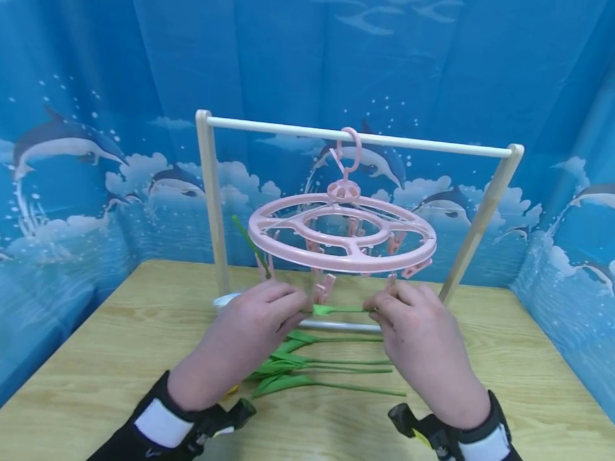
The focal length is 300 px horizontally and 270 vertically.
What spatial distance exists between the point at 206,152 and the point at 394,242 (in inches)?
14.46

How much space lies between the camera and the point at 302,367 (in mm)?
539

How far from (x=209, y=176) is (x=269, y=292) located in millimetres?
222

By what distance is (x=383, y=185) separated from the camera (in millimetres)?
634

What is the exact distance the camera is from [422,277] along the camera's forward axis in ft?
2.579

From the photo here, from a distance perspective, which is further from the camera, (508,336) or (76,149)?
(508,336)

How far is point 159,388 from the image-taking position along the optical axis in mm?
320

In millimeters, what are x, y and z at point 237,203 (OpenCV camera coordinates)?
(-157, -68, 704)

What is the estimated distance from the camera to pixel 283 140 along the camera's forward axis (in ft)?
1.953

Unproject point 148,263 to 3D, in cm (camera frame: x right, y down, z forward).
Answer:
(-40.6, 9.4, 81.5)

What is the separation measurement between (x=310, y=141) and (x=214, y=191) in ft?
0.771

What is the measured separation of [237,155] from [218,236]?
0.713 feet

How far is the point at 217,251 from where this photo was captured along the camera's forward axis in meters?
0.535

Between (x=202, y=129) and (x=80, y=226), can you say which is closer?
(x=202, y=129)

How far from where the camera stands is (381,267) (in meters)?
0.388

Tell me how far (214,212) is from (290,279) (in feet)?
1.194

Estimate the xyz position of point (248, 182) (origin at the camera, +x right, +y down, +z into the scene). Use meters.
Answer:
(-0.125, -0.114, 0.666)

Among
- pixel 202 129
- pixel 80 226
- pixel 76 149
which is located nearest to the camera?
pixel 202 129

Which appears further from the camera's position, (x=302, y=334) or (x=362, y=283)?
(x=362, y=283)

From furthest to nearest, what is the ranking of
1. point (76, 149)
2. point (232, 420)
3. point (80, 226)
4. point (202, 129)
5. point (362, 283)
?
point (362, 283), point (80, 226), point (76, 149), point (202, 129), point (232, 420)

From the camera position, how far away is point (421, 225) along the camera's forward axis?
0.479 metres

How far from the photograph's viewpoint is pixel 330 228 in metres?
0.700

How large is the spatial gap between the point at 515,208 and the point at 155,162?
2.521 ft
